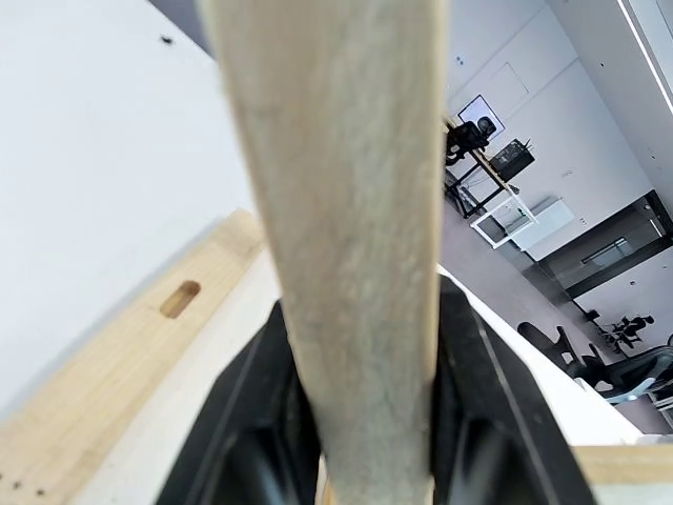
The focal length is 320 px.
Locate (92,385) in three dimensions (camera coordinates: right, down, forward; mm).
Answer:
(-126, 58, 158)

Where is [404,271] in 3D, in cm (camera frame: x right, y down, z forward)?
(0.9, 0.1, 5.1)

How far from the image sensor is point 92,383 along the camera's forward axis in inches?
6.23

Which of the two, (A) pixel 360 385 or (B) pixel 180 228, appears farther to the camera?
(B) pixel 180 228

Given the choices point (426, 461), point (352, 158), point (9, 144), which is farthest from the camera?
point (9, 144)

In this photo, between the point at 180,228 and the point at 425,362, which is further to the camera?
the point at 180,228

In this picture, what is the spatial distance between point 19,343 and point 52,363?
0.017 meters

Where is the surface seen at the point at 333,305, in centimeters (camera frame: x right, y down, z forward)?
(-0.2, 0.6, 5.3)

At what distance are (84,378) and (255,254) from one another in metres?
0.165

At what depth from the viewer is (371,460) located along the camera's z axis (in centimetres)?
6.5

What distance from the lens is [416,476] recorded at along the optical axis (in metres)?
0.067

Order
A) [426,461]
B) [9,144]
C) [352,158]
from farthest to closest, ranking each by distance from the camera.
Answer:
[9,144], [426,461], [352,158]

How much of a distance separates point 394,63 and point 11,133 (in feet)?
0.967

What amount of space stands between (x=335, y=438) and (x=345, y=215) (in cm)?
4.5

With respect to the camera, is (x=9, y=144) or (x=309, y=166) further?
(x=9, y=144)

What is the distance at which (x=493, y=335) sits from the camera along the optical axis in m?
0.061

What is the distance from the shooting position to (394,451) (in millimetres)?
64

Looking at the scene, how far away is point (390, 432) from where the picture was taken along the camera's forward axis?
61 mm

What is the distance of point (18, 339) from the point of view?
152 mm

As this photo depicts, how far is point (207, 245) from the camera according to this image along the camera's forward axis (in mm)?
264

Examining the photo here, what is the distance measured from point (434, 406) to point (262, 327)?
37 mm

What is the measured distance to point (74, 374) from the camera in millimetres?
156
